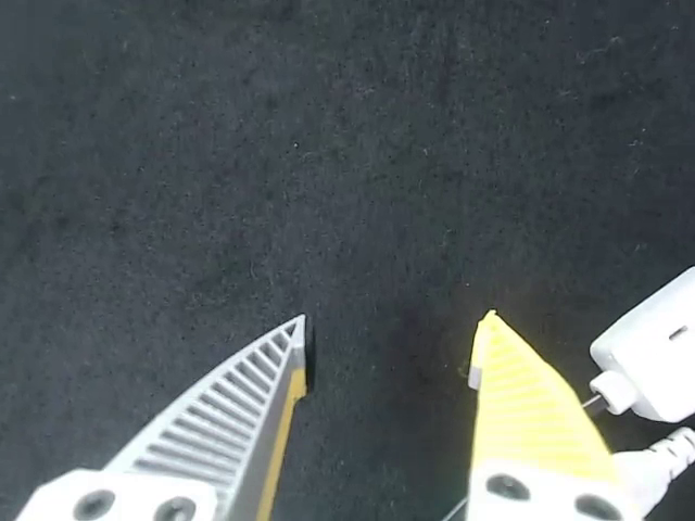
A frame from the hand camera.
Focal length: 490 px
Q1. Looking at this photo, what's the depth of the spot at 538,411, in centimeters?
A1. 8.7 centimeters

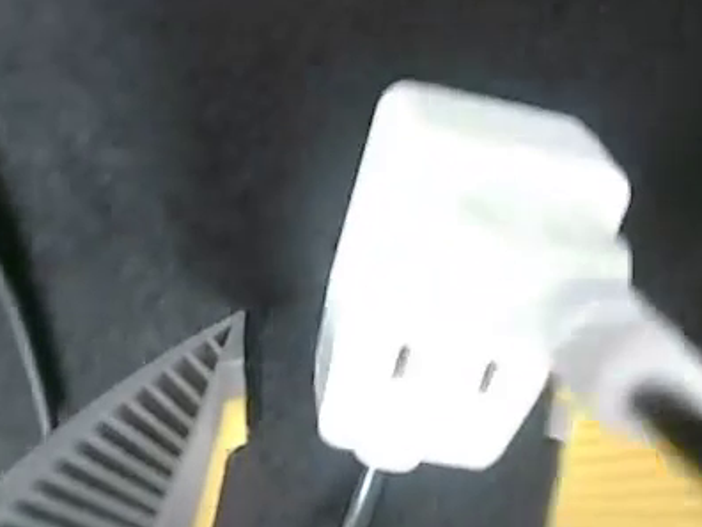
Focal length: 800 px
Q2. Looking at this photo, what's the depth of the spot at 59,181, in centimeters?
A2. 10.8 centimeters

